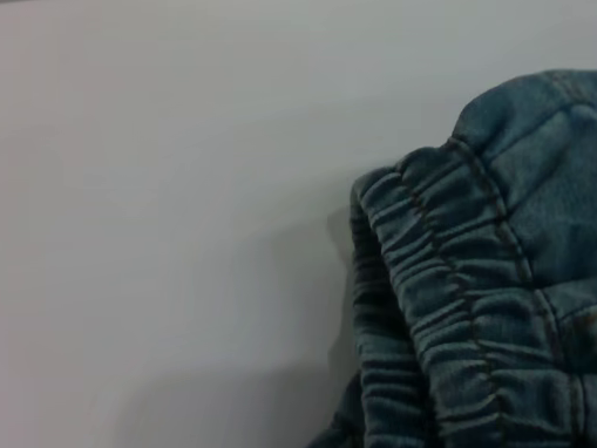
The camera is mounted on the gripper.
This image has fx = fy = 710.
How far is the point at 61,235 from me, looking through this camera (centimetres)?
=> It's roughly 29.4 cm from the lens.
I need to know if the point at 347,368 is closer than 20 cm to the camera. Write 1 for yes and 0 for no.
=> 0
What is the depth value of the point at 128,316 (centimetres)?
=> It's roughly 27.3 cm from the lens.
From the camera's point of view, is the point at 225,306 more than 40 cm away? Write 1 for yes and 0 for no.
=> 0
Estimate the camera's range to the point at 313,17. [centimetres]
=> 38.9 cm from the camera.
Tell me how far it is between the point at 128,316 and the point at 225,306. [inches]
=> Around 1.5 in.
